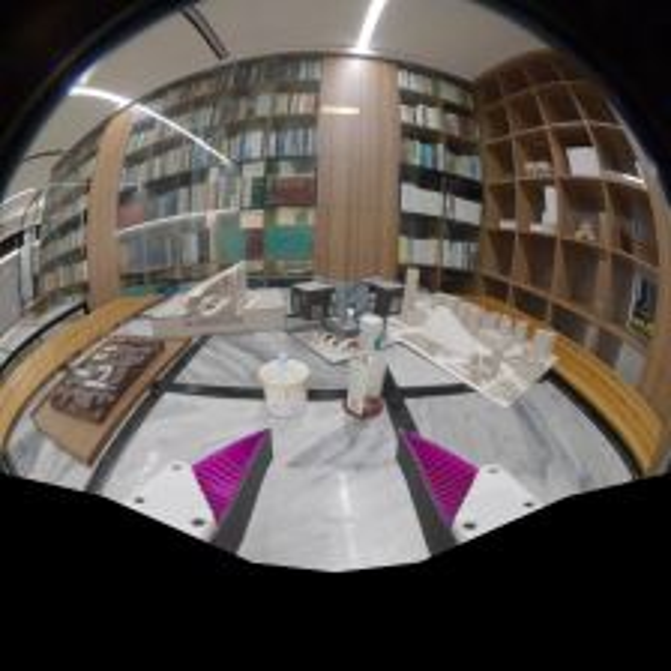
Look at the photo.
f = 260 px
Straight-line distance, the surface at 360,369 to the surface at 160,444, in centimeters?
42.9 cm.

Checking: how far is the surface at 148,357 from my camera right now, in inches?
25.4 in.

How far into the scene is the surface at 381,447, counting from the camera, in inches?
17.6 in.

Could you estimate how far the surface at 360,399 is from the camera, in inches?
19.9 in.

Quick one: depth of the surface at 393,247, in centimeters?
227.9 cm.

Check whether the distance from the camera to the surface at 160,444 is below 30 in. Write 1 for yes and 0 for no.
1

